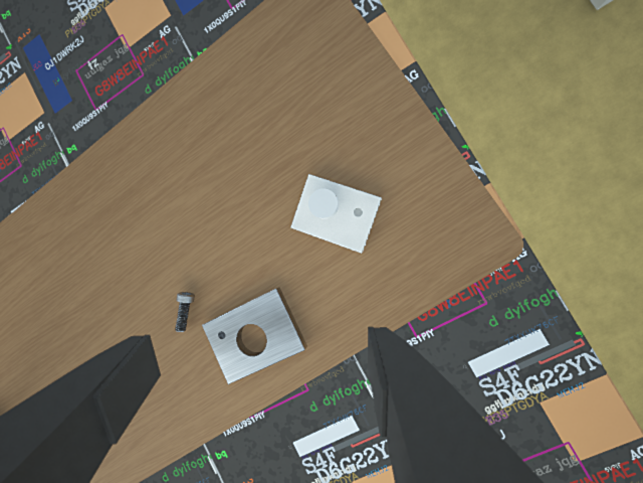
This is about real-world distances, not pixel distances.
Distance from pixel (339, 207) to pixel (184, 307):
6.7 inches
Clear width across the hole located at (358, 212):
0.3 inches
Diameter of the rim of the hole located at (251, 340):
1.1 inches
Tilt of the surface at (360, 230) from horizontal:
0°
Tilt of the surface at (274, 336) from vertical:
90°
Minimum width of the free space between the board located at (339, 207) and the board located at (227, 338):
2.1 inches
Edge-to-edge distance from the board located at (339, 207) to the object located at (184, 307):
4.5 inches
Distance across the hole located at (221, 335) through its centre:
0.3 inches
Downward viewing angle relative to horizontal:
80°
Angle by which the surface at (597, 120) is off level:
0°
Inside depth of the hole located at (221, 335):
0.3 inches
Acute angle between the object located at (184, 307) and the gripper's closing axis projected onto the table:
78°
